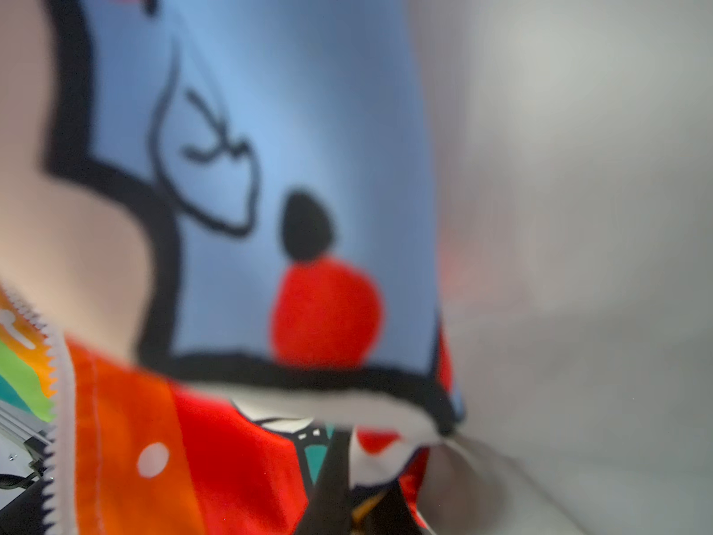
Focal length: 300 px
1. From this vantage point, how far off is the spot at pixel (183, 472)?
127 mm, roughly.
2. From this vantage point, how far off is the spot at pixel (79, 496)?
106 mm, roughly.
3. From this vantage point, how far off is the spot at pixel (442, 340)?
92 mm, roughly.
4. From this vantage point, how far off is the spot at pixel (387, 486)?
66 mm, roughly.
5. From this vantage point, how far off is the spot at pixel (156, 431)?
124 mm, roughly.
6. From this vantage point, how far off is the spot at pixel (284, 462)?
129 mm, roughly.
